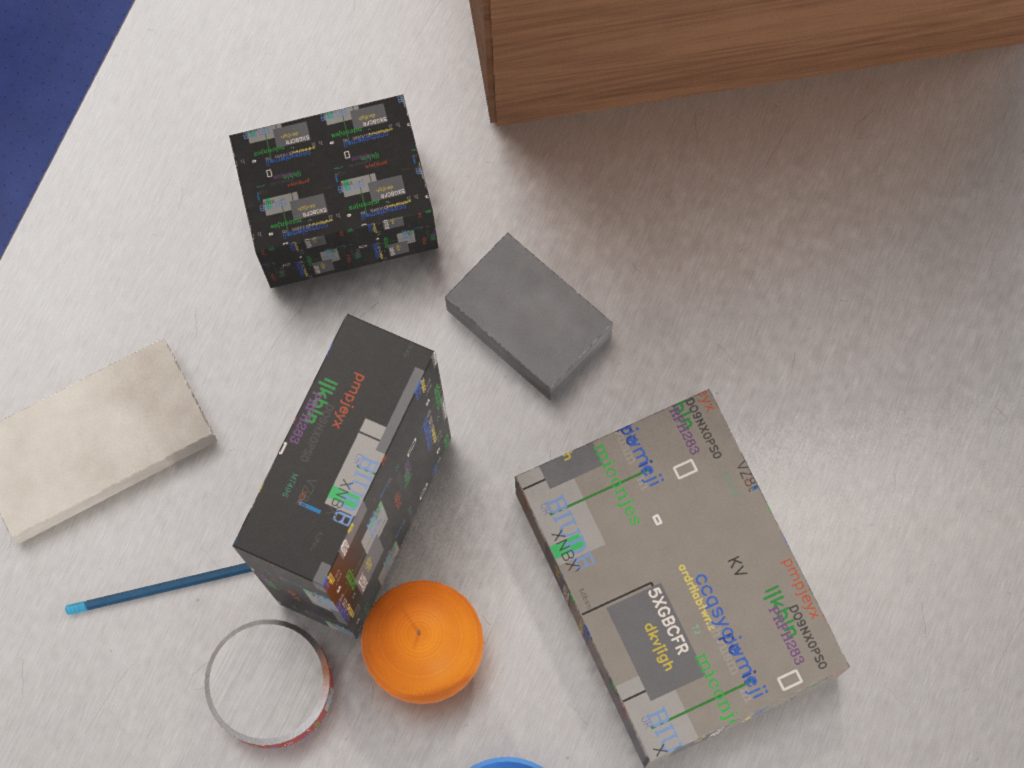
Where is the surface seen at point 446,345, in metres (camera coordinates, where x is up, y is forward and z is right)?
(0.028, 1.417, -0.048)

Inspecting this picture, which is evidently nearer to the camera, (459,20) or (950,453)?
(950,453)

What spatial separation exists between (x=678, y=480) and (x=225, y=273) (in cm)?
37.1

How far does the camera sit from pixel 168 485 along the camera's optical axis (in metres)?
1.392

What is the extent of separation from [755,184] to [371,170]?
0.290 meters

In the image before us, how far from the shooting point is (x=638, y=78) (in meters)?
1.420

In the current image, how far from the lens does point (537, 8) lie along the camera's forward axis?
1285 millimetres

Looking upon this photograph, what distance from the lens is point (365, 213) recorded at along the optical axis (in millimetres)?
1360

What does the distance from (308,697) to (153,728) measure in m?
0.117

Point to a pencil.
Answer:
[157, 588]

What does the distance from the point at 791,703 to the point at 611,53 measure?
46.9 centimetres

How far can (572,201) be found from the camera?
4.742 feet

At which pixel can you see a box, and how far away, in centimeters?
(679,577), 131.0 centimeters

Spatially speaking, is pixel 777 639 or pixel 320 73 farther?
pixel 320 73

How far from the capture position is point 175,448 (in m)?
1.376

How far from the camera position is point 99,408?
1385 mm

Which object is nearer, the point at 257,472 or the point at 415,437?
the point at 415,437

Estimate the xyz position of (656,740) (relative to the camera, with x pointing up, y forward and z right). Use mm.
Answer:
(-234, 1282, 95)

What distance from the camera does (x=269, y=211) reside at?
53.61 inches
